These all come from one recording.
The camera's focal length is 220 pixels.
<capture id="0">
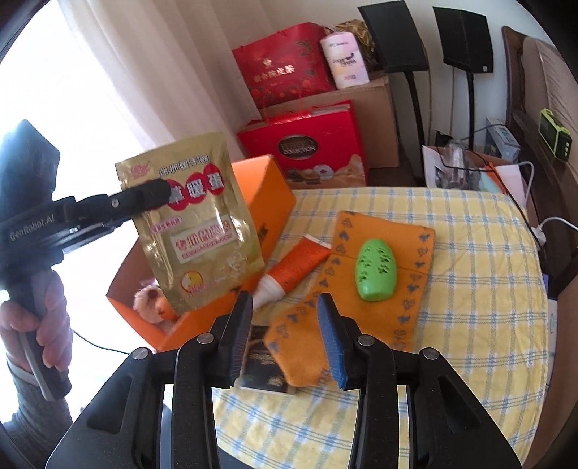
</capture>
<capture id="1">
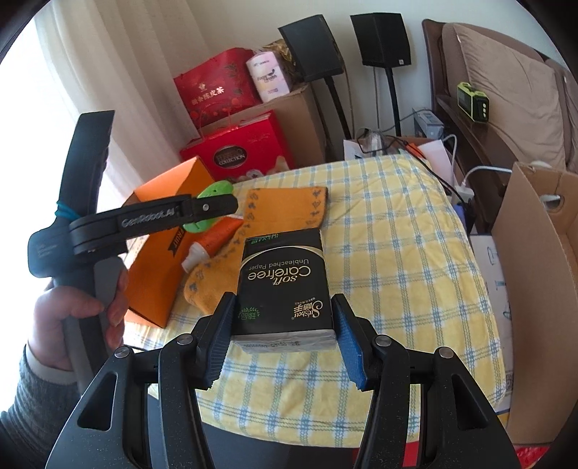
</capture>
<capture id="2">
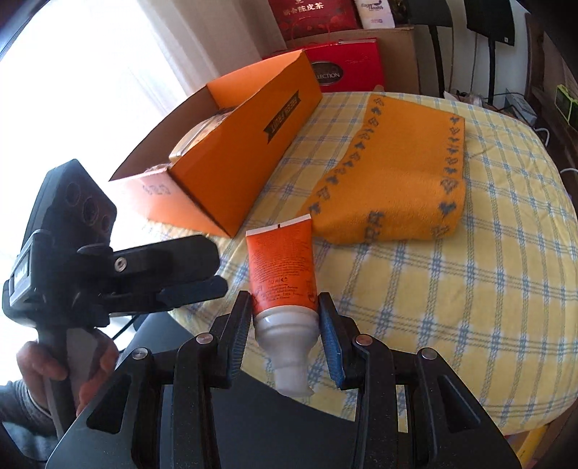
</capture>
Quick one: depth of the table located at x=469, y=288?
roughly 11.4 cm
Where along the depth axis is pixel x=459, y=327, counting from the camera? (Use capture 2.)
roughly 10.5 cm
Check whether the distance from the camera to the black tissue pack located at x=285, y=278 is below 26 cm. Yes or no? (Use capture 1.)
yes
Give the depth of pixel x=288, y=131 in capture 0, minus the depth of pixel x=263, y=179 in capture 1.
10.2 cm
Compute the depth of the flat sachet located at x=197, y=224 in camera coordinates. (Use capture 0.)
roughly 15.0 cm
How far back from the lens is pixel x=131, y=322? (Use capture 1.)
roughly 29.0 cm
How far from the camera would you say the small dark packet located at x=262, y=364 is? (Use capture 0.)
roughly 19.5 cm
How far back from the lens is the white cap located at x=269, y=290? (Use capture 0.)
roughly 25.1 cm
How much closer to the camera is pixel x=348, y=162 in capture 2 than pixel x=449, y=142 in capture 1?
31.8 cm
